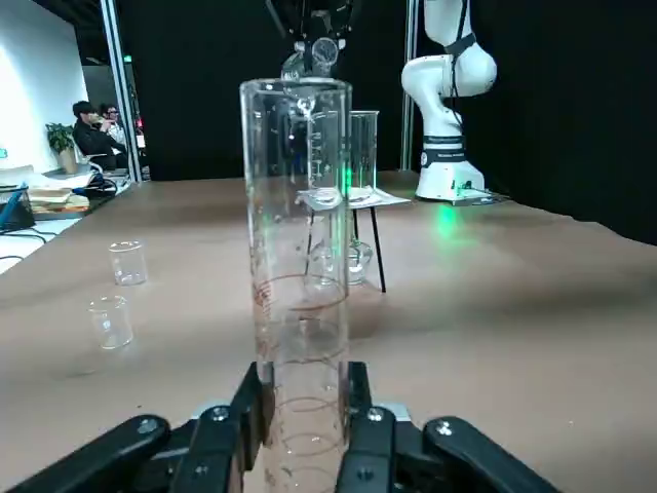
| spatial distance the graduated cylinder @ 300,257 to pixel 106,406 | 34.0 cm |
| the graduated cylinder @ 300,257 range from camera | 11.0 cm |
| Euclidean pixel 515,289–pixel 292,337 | 53.6 cm |
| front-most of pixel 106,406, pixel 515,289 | pixel 106,406 |
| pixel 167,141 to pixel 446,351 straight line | 146.3 cm |
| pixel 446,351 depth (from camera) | 42.8 cm |
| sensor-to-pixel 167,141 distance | 155.4 cm |
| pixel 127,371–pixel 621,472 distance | 43.2 cm |
